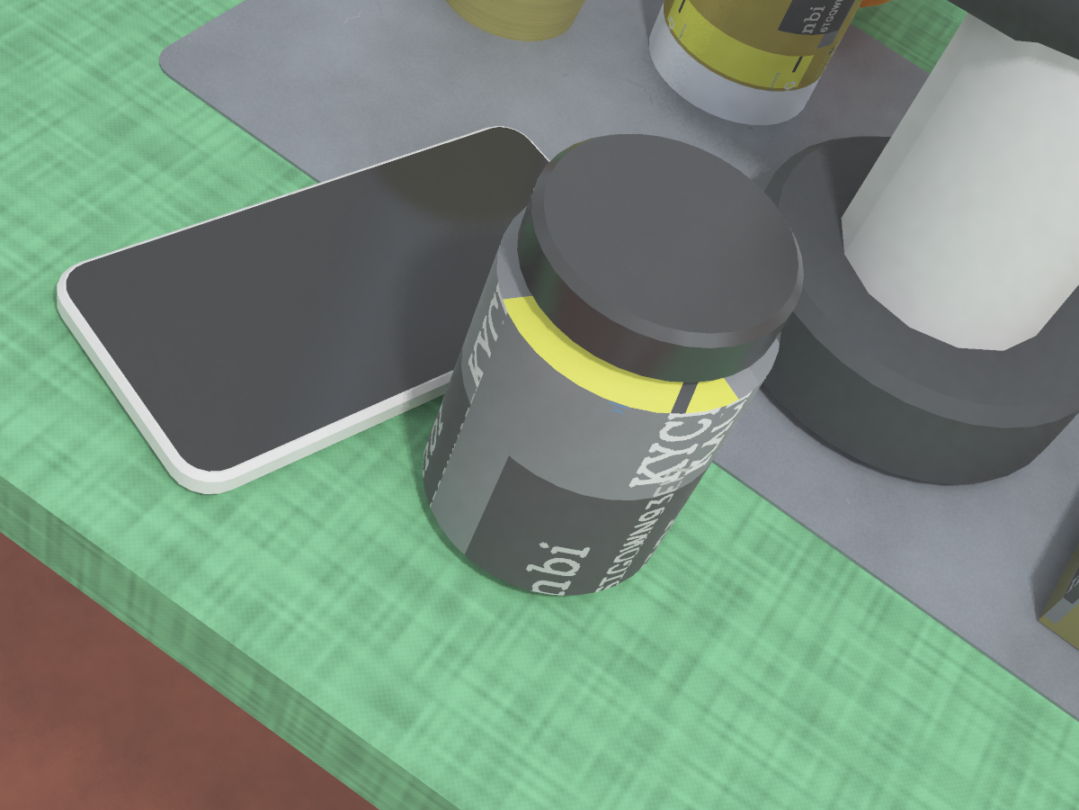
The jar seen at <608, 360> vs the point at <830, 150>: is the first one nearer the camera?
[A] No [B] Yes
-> B
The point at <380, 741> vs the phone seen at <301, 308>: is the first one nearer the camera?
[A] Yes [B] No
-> A
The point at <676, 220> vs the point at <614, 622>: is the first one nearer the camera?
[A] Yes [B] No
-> A
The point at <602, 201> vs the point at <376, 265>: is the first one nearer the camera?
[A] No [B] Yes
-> B
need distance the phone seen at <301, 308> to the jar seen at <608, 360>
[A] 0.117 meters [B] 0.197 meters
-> A
